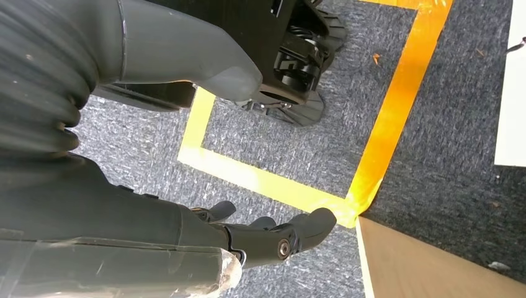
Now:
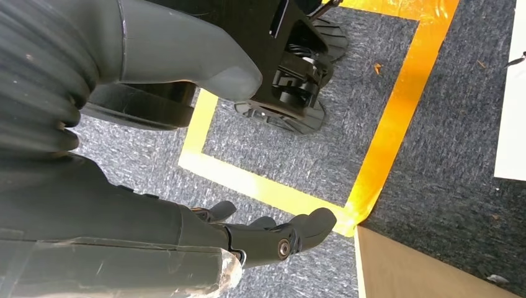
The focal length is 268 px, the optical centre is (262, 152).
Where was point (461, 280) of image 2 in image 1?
[463, 267]
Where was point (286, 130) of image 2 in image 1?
[286, 122]
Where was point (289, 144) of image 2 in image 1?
[289, 137]
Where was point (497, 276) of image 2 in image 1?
[499, 263]
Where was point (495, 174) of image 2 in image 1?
[496, 162]
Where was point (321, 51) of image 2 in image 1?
[322, 34]
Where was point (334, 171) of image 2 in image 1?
[335, 163]
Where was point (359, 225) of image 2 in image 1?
[360, 216]
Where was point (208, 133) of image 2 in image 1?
[207, 127]
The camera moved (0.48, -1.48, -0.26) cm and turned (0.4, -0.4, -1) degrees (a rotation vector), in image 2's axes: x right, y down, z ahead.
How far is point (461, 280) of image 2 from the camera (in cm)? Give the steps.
In image 1: (463, 267)
Lens distortion: small
With the camera's turn undone = (463, 267) rotated by (-0.4, 0.4, 1) degrees = (464, 273)
Parallax in y = 273 - 280 = -7 px, too small to triangulate
Estimated depth ≈ 51.5 cm
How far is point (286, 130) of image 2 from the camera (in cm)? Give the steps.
In image 1: (286, 122)
Lens distortion: small
With the camera's turn undone = (286, 122) rotated by (-0.4, 0.4, 1) degrees = (288, 124)
Parallax in y = 124 - 130 = -6 px, too small to triangulate
Estimated depth ≈ 72.3 cm
